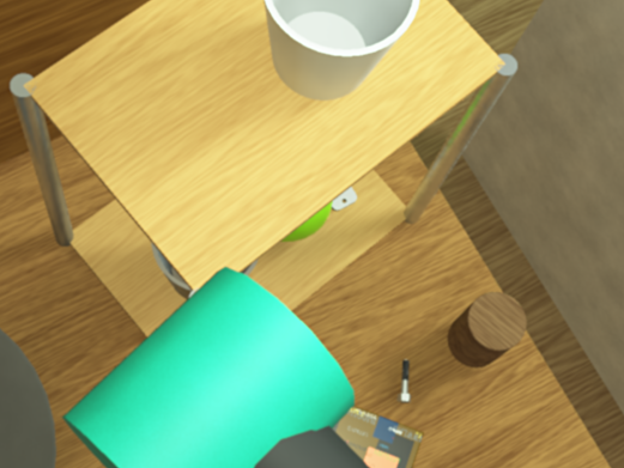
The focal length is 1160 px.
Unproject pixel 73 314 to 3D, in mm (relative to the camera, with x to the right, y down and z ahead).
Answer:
(-183, 62, 897)

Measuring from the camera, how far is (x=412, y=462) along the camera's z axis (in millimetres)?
755

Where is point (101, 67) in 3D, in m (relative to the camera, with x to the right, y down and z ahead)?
(-0.118, -0.093, 0.655)

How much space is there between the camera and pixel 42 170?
0.75 metres

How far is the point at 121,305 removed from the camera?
2.949 feet

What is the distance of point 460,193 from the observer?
5.638 feet

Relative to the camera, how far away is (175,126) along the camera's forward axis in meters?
0.65

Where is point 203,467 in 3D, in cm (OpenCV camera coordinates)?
(-3.4, 7.4, 36.9)

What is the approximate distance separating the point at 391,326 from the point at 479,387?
0.278 ft

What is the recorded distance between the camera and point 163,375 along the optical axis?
0.38 meters

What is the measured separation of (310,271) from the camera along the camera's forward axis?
924 millimetres

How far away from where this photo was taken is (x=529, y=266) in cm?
169.6

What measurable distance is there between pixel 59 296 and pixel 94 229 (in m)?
0.06

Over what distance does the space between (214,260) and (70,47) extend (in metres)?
0.69

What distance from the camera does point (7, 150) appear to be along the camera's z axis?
1.41 m
